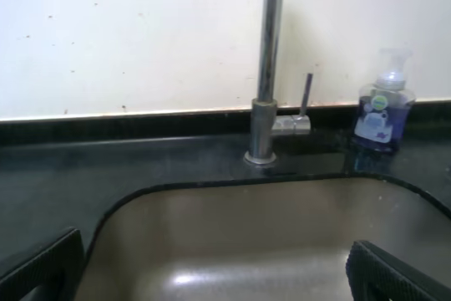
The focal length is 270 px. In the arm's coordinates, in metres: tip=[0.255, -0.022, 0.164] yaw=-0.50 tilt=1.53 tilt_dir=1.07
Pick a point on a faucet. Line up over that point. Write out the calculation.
Faucet: pixel (265, 99)
Spot straight below the gripper: below the image
Error right in the image ≈ 0.064 m
Error up in the image ≈ 0.316 m
Image right, in the arm's axes = (cos(yaw), sin(yaw)) = (cos(-0.50), sin(-0.50)) = (0.878, -0.479)
Image up, in the arm's axes = (-sin(yaw), cos(yaw)) = (0.479, 0.878)
Move = error right * image right + error up * image up = 0.064 * (0.878, -0.479) + 0.316 * (0.479, 0.878) = (0.208, 0.247) m
Goal = tip + move = (0.255, -0.022) + (0.208, 0.247) = (0.463, 0.225) m
Length of the move = sqrt(0.208^2 + 0.247^2) = 0.323 m
Already lined up (within 0.02 m)? 0.323 >= 0.02, so no
